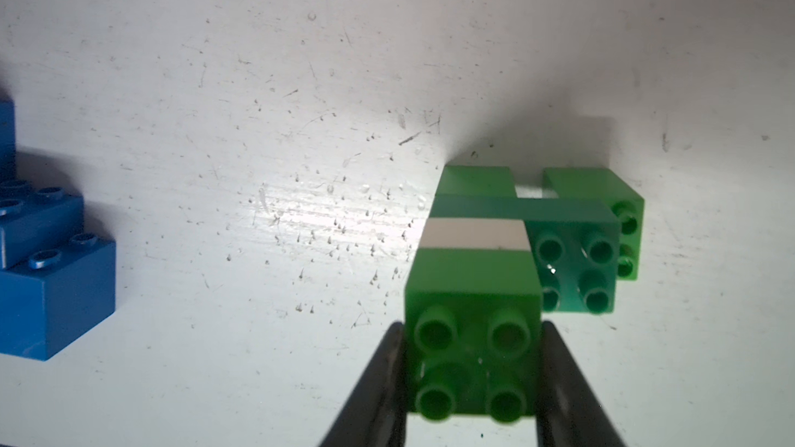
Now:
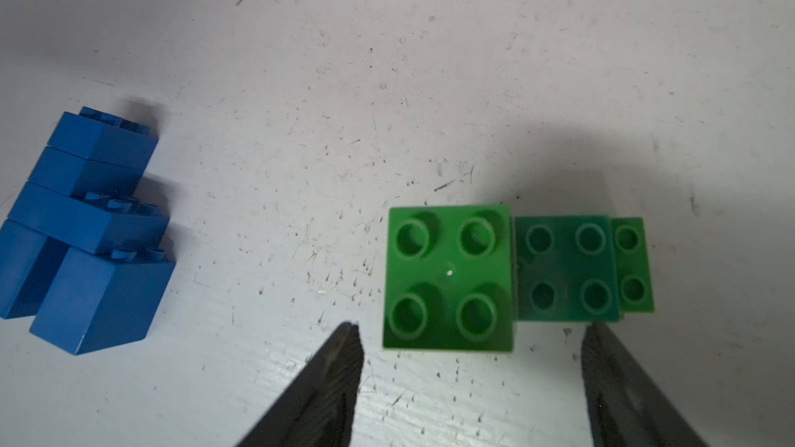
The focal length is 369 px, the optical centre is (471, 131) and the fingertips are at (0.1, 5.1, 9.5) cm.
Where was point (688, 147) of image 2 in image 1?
[669, 81]
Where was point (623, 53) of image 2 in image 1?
out of view
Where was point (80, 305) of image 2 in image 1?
[22, 319]
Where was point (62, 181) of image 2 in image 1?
out of view
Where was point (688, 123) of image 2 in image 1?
[674, 54]
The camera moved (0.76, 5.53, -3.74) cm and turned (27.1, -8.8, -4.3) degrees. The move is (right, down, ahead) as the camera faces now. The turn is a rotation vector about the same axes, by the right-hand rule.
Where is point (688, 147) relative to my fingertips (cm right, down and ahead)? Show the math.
Same point in image 1: (669, 81)
Lens distortion: small
Corrected for the turn = (669, 81) rotated by (-27.1, 8.8, 4.3) degrees = (763, 286)
Parallax in y = 286 - 147 = 139 px
Pixels from centre = 286 - 131 = 155 px
Depth = (focal length × move down - pixels from centre × move ahead) / parallax = (369 × 5.53 - 155 × (-3.74)) / 139 = (2040.57 - (-579.7)) / 139 = 2620.27 / 139 = 18.9 cm
Right of the camera = (x - centre x) × depth / focal length = (688 - 471) × 18.9 / 369 = 11.1 cm
Down from the camera = (y - centre y) × depth / focal length = (147 - 131) × 18.9 / 369 = 0.8 cm
From the fingertips = (right, down, depth) - fingertips = (11.1, 0.8, 18.9) - (0.1, 5.1, 9.5) = (11.0, -4.3, 9.4) cm
Between the fingers? no
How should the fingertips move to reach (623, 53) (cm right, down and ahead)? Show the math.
Same point in image 1: out of view, so can't triangulate
Depth by eye ≈ 19.9 cm
Right of the camera ≈ 8.2 cm
Down from the camera ≈ -3.9 cm
From the fingertips = (right, down, depth) - fingertips = (8.2, -3.9, 19.9) - (0.1, 5.1, 9.5) = (8.1, -9.0, 10.4) cm
Between the fingers? no
